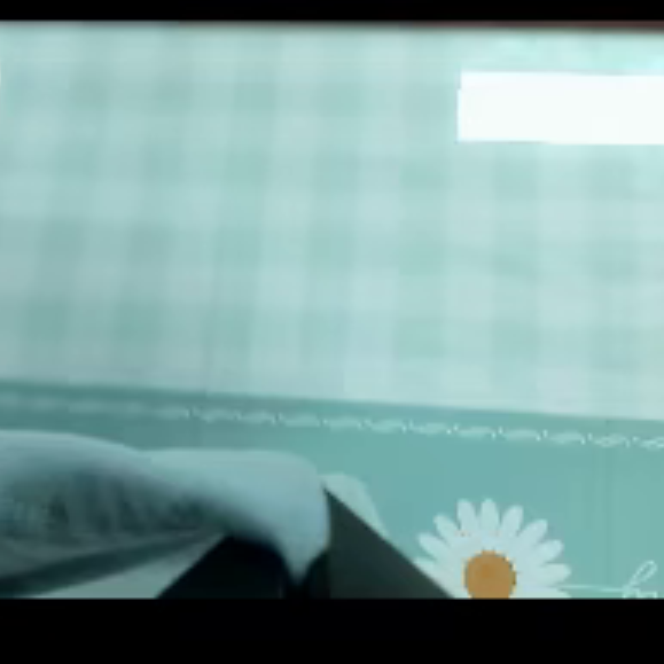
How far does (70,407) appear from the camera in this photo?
64.2 centimetres

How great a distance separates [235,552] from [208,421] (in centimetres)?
49.7

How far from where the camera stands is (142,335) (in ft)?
2.177

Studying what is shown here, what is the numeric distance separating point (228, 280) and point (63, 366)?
0.516 feet

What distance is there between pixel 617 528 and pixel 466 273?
0.774 ft

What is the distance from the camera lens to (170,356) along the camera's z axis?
2.157 ft

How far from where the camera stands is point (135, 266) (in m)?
0.684

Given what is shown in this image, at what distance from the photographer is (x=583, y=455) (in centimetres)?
63.0

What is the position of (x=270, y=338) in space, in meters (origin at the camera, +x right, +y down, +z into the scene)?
(-0.052, 0.006, 0.662)

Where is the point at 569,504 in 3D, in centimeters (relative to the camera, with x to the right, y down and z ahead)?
(18.4, 13.4, 61.8)

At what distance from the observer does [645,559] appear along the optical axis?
1.993ft

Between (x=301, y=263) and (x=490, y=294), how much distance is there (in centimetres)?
16.3

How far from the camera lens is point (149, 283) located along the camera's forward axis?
0.679m

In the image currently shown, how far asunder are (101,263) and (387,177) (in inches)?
10.41

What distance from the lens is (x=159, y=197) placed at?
2.321 ft

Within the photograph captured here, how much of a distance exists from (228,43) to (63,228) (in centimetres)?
24.2

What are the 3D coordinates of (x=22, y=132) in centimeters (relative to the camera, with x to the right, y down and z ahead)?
(-28.9, -18.6, 72.9)

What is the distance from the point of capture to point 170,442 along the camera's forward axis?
24.94 inches
